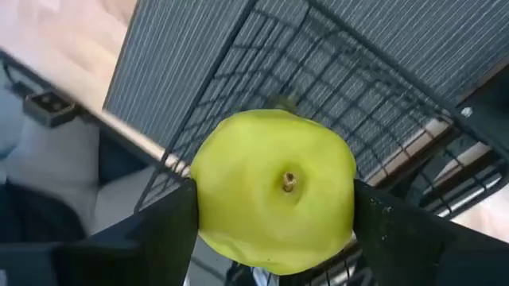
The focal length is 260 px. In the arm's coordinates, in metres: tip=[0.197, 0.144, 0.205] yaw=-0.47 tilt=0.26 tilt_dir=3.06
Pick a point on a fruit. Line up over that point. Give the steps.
Fruit: pixel (273, 191)
Going straight down, the gripper lands at: (277, 188)
Gap right in the image: about 0.000 m
Gap up in the image: about 0.008 m
Image right, in the arm's axes = (cos(yaw), sin(yaw)) = (cos(-0.47), sin(-0.47)) = (0.892, -0.453)
Image up, in the arm's axes = (-sin(yaw), cos(yaw)) = (0.453, 0.892)
Move = gap right * image right + gap up * image up = 0.000 * (0.892, -0.453) + 0.008 * (0.453, 0.892) = (0.004, 0.007) m
New position = tip + move = (0.197, 0.144) + (0.004, 0.007) = (0.201, 0.151) m
Distance to move = sqrt(0.004^2 + 0.007^2) = 0.008 m
Lined up before moving (within 0.02 m)? 0.008 < 0.02, so yes
